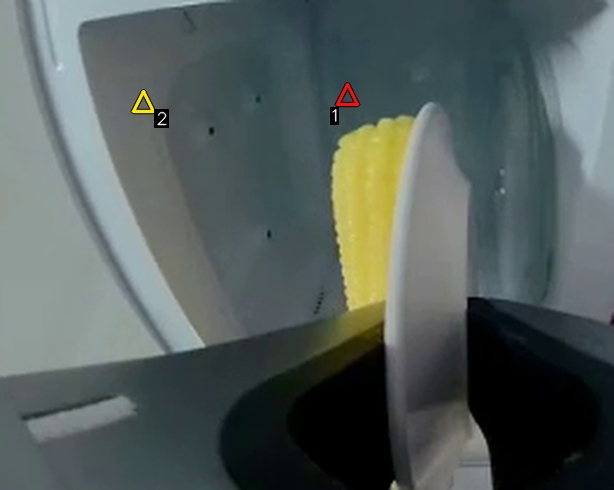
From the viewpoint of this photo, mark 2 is 5.8 inches away.
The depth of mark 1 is 13.0 inches.
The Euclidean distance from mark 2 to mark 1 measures 9.1 inches.
